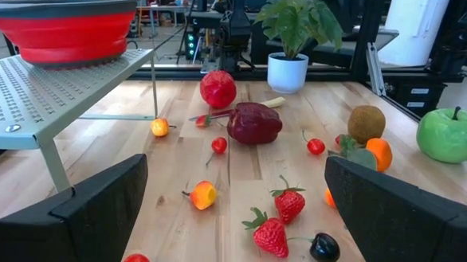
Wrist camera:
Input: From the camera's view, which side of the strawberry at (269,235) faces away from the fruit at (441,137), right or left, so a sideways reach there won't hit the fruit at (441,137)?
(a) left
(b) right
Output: a
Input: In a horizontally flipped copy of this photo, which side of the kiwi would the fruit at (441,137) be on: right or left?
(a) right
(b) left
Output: b
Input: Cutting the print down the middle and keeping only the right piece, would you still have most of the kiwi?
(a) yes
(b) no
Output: a
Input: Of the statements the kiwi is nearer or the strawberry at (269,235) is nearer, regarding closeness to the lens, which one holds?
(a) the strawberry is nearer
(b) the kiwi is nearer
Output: a
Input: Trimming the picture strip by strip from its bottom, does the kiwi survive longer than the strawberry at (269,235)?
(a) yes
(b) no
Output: a
